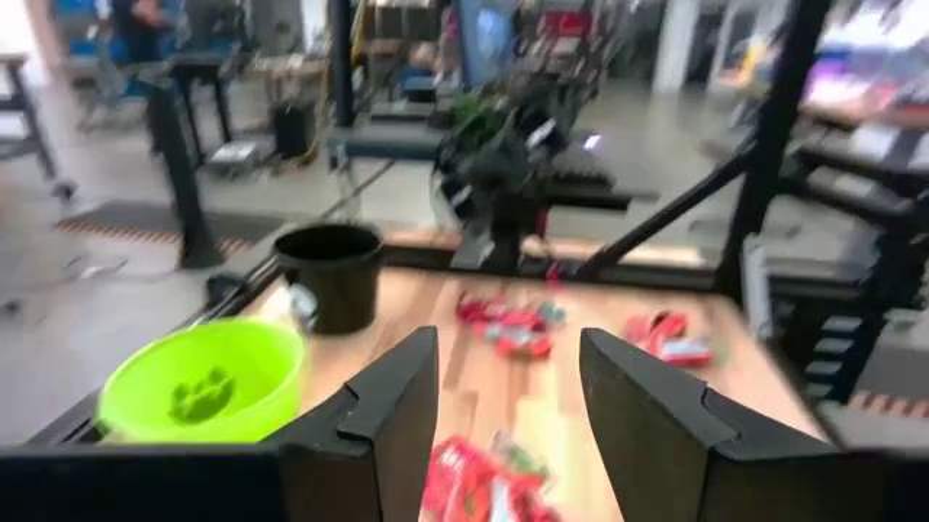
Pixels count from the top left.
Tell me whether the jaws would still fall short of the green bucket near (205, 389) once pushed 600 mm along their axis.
No

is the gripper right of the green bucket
Yes

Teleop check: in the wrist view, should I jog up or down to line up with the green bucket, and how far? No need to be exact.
212 mm down

